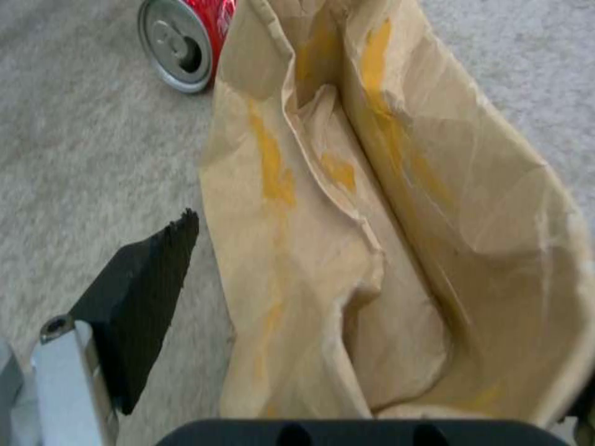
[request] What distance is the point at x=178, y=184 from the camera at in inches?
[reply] 7.3
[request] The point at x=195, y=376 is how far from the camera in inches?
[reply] 5.2
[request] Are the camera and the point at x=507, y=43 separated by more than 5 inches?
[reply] Yes.
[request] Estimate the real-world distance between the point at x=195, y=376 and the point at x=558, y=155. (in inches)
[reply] 7.5
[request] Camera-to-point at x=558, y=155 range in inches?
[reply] 5.9
